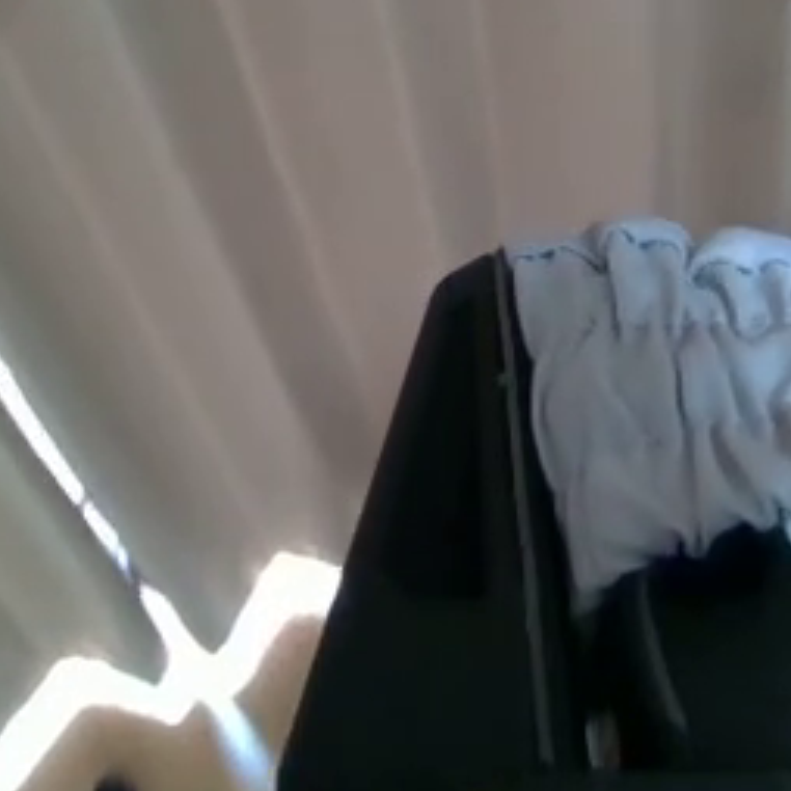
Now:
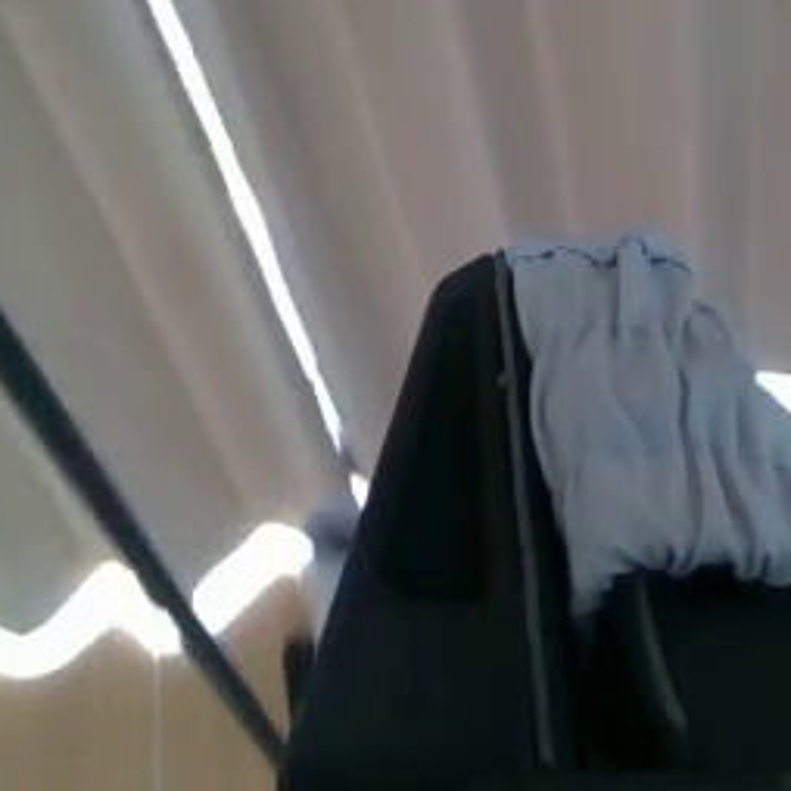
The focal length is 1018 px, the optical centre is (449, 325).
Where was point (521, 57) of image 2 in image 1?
[251, 166]
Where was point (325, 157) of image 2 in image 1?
[59, 287]
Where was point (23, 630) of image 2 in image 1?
out of view
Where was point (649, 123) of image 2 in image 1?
[390, 214]
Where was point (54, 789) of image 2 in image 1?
out of view
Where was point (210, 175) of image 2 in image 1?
out of view
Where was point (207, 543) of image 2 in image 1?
out of view
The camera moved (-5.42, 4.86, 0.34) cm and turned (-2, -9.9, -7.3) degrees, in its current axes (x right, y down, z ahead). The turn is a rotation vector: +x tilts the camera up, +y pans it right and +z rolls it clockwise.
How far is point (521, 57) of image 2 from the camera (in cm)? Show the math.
Match in image 1: (251, 166)
Lens distortion: small
Corrected for the turn = (251, 166) rotated by (2, 9.9, 7.3) degrees = (452, 120)
Disparity in x = 452 − 521 = -69 px
Pixels from centre = 452 − 449 = 3 px
Depth = (focal length × move right − pixels from centre × move ahead) / disparity = (1018 × (-5.42) − 3 × 0.34) / (-69) = (-5517.56 − 1.02) / (-69) = -5518.58 / (-69) = 80.0 cm
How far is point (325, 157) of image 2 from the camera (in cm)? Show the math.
Match in image 1: (59, 287)
Lens distortion: small
Corrected for the turn = (59, 287) rotated by (2, 9.9, 7.3) degrees = (258, 218)
Disparity in x = 258 − 325 = -67 px
Pixels from centre = 258 − 449 = -191 px
Depth = (focal length × move right − pixels from centre × move ahead) / disparity = (1018 × (-5.42) − (-191) × 0.34) / (-67) = (-5517.56 − (-64.94)) / (-67) = -5452.62 / (-67) = 81.4 cm
